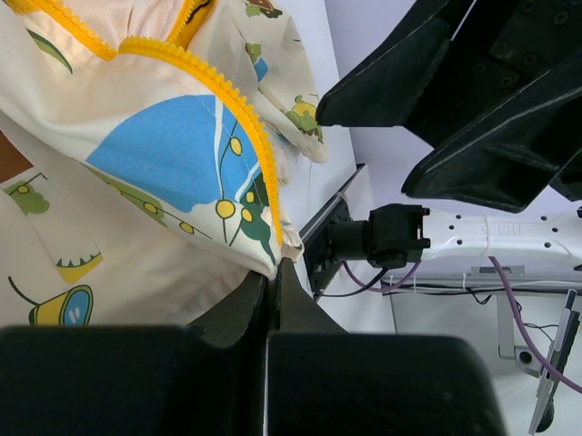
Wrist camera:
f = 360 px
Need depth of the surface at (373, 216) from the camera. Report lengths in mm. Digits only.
512
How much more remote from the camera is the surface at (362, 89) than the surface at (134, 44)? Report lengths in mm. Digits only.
49
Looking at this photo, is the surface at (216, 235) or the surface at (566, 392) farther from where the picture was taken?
surface at (566, 392)
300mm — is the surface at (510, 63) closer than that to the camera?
yep
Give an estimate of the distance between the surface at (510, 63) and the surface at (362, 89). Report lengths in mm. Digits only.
69
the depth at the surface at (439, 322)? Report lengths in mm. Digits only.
1000
